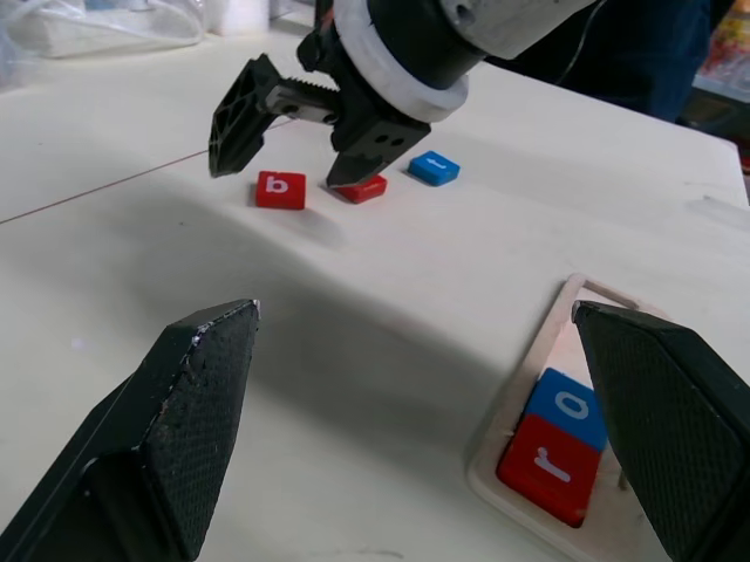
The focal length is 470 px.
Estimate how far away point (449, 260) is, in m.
0.277
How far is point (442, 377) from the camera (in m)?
0.205
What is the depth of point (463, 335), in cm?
22.9
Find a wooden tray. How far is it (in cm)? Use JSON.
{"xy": [552, 350], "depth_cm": 22.8}
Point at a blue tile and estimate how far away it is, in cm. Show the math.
Pixel: (433, 170)
Edges: (413, 159), (454, 180)
Size in the image = √((454 − 413)² + (180 − 159)²) = 46 px
True size ≈ 3.5 cm
Distance = focal length × true size / size in the image = 470 × 3.5 / 46 = 35.8 cm
